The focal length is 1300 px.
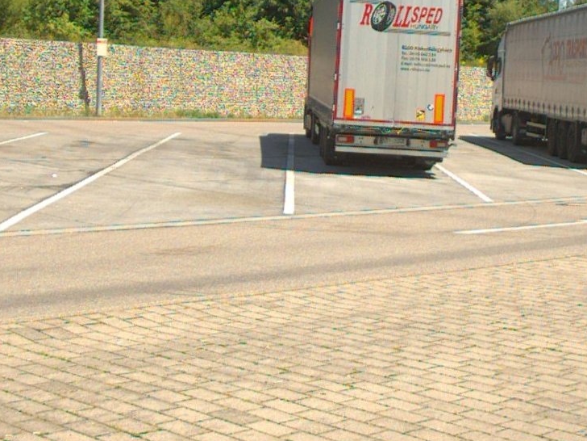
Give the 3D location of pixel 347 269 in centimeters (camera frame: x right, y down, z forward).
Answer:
(50, 42, 1205)

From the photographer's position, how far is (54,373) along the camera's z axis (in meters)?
6.81

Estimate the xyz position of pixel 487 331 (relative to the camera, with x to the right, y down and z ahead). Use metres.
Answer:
(1.23, 0.67, 8.28)

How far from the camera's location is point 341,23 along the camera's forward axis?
2644cm

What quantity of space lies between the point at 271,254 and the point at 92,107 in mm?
35864

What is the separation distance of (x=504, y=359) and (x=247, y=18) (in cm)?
5058

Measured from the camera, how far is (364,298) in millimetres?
9525

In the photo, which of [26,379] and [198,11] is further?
[198,11]

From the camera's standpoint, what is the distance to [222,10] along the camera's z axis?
56702 millimetres

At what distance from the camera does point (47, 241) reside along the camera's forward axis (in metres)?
14.5

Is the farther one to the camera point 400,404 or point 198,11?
point 198,11

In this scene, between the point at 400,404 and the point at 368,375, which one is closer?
the point at 400,404

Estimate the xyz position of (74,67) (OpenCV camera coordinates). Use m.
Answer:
(-8.08, -5.37, 47.99)

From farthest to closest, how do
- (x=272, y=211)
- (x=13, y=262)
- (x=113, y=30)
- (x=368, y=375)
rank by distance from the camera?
(x=113, y=30) → (x=272, y=211) → (x=13, y=262) → (x=368, y=375)

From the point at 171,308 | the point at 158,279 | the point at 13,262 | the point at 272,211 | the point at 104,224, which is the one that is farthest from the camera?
the point at 272,211

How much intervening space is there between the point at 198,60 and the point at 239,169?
85.4 feet

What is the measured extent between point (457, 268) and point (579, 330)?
8.85 ft

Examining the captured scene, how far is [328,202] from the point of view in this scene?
68.8ft

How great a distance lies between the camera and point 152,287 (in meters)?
10.6

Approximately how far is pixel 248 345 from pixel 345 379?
3.08 feet

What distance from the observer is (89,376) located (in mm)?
6716

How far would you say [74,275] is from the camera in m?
11.5

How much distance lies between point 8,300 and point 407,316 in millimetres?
3070
